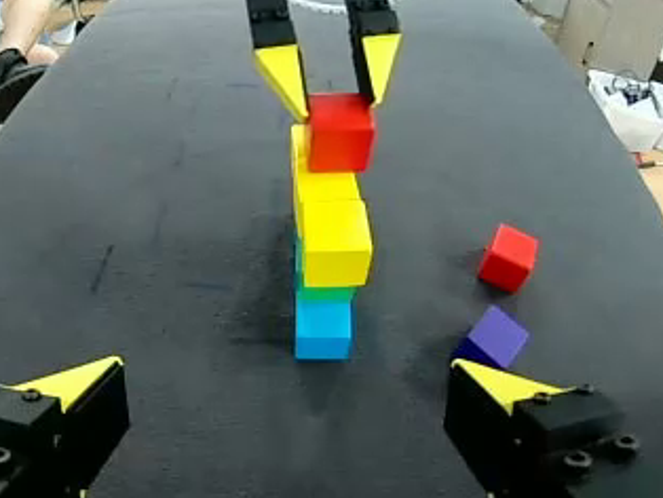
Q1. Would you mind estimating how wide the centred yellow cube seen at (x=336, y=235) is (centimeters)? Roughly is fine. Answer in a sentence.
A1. The span of the centred yellow cube seen at (x=336, y=235) from edge to edge is 3 cm.

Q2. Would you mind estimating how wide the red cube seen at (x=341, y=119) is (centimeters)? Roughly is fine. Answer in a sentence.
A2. The span of the red cube seen at (x=341, y=119) from edge to edge is 3 cm.

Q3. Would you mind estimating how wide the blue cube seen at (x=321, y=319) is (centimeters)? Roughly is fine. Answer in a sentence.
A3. The span of the blue cube seen at (x=321, y=319) from edge to edge is 3 cm.

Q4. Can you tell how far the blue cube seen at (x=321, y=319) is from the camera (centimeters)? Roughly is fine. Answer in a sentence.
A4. The distance between the camera and the blue cube seen at (x=321, y=319) comes out to 23 cm.

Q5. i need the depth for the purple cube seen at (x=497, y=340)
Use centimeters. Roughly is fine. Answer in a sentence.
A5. The photo places the purple cube seen at (x=497, y=340) at a depth of 22 cm.

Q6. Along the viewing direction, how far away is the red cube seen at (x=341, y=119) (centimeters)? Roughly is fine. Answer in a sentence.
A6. The red cube seen at (x=341, y=119) has a depth from the camera of 21 cm.

